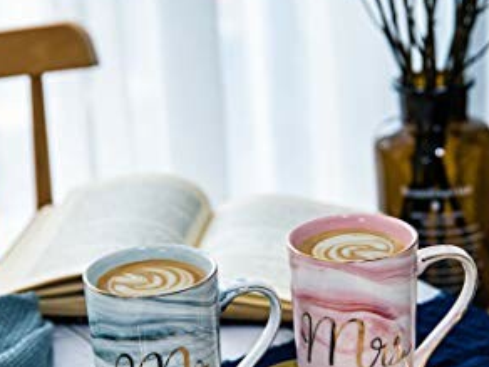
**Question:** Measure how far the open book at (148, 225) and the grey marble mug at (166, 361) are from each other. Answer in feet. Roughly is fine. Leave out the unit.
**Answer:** 1

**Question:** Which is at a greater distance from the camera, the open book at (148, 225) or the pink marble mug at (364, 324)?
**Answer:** open book

